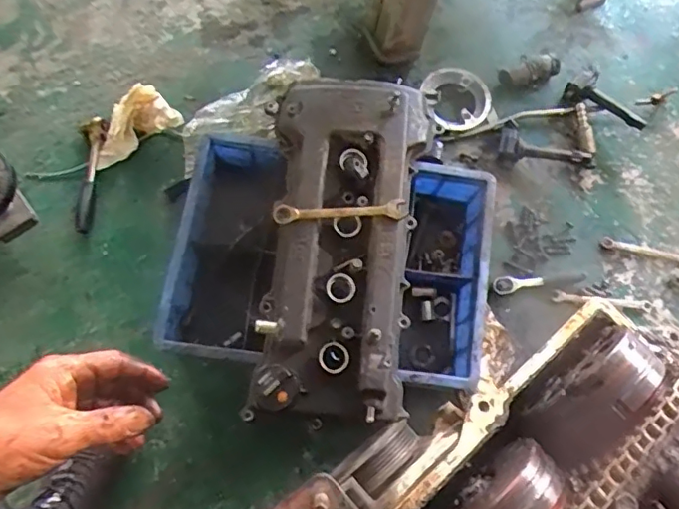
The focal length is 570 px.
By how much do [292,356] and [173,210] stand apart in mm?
330

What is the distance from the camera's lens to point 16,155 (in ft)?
2.898

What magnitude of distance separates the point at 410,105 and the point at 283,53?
0.322 m

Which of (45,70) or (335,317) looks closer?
(335,317)

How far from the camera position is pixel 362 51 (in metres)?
0.993

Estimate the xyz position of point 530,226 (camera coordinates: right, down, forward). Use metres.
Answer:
(0.309, -0.046, 0.928)

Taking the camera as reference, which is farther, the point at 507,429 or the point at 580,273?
the point at 580,273

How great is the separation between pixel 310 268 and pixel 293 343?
0.096 metres

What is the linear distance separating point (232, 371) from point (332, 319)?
19.5 centimetres

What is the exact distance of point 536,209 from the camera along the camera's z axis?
93.2 centimetres

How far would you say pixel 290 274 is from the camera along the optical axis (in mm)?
734

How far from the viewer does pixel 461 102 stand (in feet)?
3.163

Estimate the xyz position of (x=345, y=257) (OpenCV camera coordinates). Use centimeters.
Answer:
(0.8, 0.4, 73.0)

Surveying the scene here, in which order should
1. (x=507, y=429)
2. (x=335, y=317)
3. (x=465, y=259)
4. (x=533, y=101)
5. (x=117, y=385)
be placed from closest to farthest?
(x=507, y=429), (x=117, y=385), (x=335, y=317), (x=465, y=259), (x=533, y=101)

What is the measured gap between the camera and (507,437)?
0.316 metres

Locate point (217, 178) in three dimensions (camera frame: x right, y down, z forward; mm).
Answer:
(-182, -114, 855)

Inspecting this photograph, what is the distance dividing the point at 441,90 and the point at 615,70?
1.038 feet

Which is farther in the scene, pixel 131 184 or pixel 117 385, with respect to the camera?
pixel 131 184

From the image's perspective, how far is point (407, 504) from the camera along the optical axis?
293mm

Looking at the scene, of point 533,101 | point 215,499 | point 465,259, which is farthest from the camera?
point 533,101

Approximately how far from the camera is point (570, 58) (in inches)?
39.66

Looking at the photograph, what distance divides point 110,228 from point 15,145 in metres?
0.190

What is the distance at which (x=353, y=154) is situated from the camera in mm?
759
